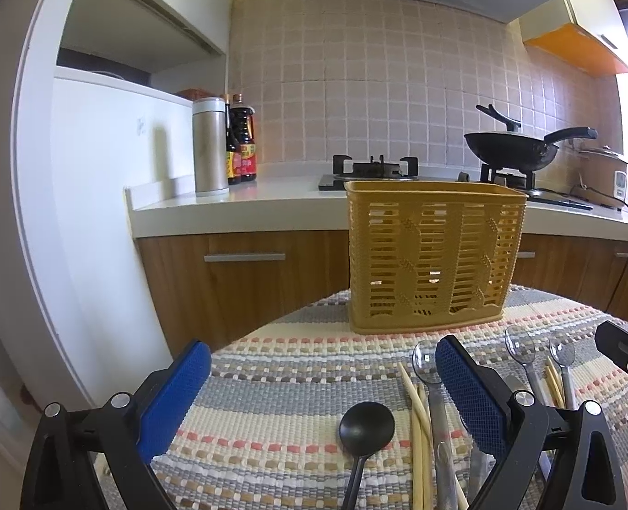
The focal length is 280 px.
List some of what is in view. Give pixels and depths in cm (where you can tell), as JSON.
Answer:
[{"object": "black spoon", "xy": [366, 426], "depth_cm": 16.3}, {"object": "steel flask", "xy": [209, 147], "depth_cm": 49.8}, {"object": "clear plastic spoon", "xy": [424, 362]}, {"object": "striped woven mat", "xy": [278, 421], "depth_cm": 18.4}]

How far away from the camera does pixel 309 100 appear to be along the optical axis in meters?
0.887

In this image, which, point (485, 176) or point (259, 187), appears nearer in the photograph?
point (259, 187)

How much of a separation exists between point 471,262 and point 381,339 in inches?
4.68

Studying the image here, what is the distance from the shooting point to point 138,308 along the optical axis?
460mm

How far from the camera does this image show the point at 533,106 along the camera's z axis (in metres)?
0.802

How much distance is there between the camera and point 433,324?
0.271 m

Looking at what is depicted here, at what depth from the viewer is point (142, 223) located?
44.2cm

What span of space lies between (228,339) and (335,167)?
492 mm

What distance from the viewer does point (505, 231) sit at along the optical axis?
0.758 ft

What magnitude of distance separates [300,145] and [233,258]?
24.74 inches

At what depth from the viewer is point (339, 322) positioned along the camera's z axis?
0.302 meters

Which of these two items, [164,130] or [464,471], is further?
[164,130]

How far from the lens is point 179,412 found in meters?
0.076

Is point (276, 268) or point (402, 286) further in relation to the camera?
point (276, 268)

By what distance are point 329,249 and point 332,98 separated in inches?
27.42

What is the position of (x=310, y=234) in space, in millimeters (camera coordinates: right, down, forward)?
(-6, -32, 437)

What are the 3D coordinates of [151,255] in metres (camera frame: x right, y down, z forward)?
(-0.308, 0.000, 0.473)
